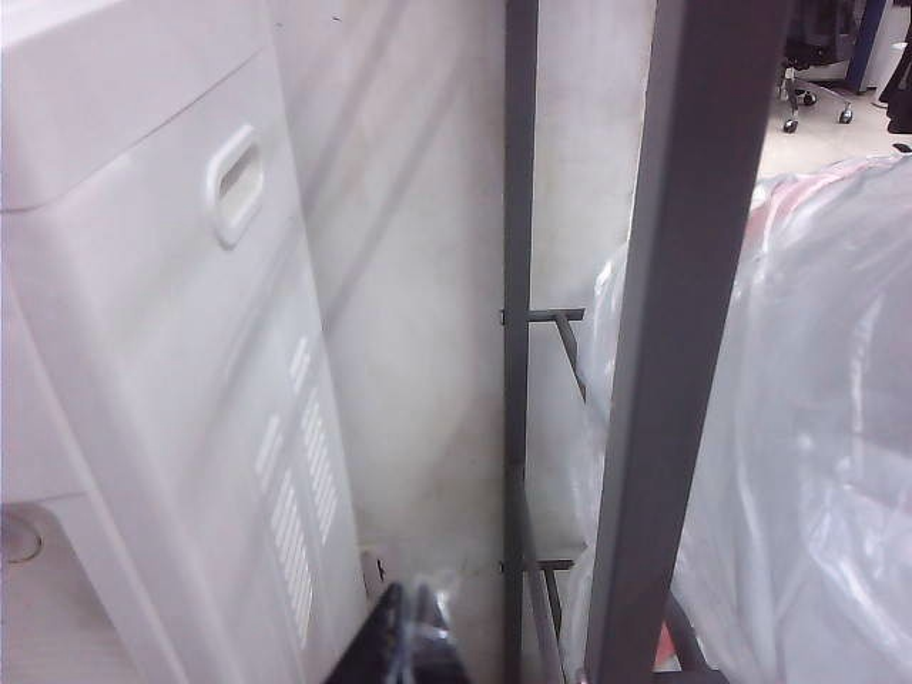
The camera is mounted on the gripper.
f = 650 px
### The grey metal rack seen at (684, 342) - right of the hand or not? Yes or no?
Yes

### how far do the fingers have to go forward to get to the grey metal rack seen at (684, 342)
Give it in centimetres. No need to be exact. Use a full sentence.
Looking down the gripper's axis, the fingertips are behind the grey metal rack seen at (684, 342) by 6 centimetres.

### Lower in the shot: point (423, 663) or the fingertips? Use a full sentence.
Point (423, 663) is lower in the shot.

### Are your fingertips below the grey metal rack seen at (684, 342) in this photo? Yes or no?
Yes.

